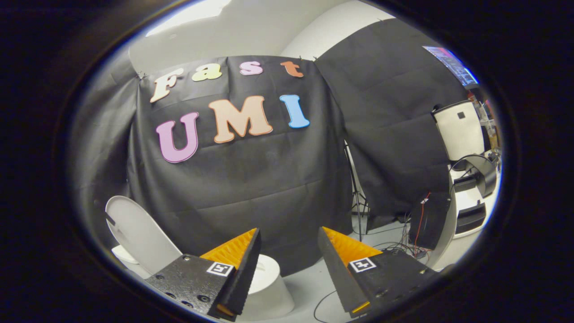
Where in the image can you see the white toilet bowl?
(269,287)

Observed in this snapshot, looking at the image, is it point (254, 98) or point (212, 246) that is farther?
point (254, 98)

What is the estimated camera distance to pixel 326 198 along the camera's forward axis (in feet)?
2.802

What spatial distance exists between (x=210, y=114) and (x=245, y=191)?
57.3cm

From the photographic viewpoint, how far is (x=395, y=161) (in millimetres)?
715

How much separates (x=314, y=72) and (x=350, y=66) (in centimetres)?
39.1

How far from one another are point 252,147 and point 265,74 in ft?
2.448

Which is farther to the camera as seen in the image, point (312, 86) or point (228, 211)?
point (312, 86)

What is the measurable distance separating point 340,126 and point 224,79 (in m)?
0.985

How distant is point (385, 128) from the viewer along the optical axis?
0.745 metres

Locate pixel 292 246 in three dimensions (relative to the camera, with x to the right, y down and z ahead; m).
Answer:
(0.008, 0.539, 0.710)

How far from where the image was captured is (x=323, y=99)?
39.27 inches

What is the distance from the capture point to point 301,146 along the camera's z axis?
2.873ft

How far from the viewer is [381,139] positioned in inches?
30.63

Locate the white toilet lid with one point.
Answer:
(139,233)

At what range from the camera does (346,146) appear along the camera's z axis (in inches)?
39.92

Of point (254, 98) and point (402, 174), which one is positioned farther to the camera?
point (254, 98)

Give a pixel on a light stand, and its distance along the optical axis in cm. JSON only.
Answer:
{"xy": [356, 197], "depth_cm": 98.4}

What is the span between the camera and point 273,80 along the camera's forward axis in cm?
94.5

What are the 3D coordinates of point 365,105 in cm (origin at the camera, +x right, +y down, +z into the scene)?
(52.0, -47.9, 83.5)
